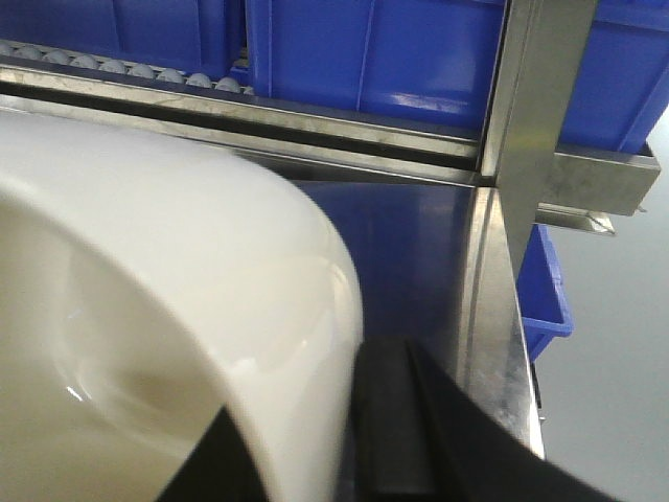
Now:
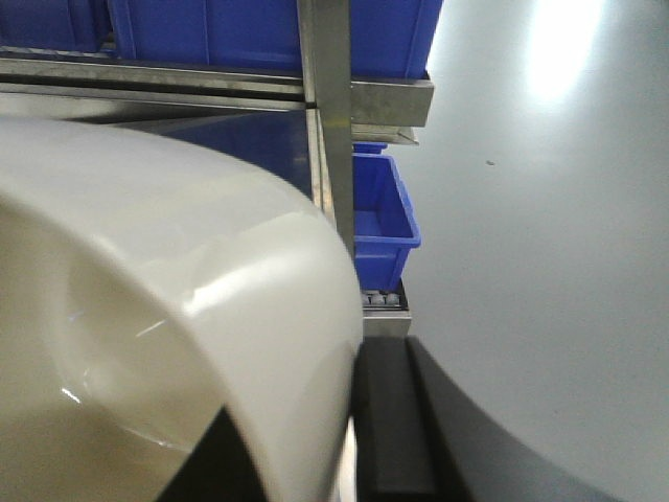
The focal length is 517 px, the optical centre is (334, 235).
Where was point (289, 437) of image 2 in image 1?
moved
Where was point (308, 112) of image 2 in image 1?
[481, 190]
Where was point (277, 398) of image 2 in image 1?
moved
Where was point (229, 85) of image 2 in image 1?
[380, 138]
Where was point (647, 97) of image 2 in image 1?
out of view
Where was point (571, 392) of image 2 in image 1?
out of view
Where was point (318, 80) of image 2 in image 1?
[505, 152]
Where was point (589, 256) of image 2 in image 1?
out of view
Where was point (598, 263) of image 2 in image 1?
out of view
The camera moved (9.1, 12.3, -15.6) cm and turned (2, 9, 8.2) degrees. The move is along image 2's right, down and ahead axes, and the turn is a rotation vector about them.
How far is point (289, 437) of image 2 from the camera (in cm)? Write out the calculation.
In image 1: it moved, so can't triangulate
Depth by eye ≈ 8.2 cm
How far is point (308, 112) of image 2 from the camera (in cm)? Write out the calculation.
In image 1: (481, 190)
Lens distortion: small
With the camera's turn undone = (481, 190) rotated by (-2, -9, -8.2) degrees = (390, 195)
Parallax in y = 195 - 112 = 83 px
Pixels from centre = 195 - 235 = -40 px
Depth = (focal length * move down - pixels from centre * move ahead) / parallax = (517 * 12.3 - (-40) * (-15.6)) / 83 = (6359.1 - 624) / 83 = 5735.1 / 83 = 69.1 cm
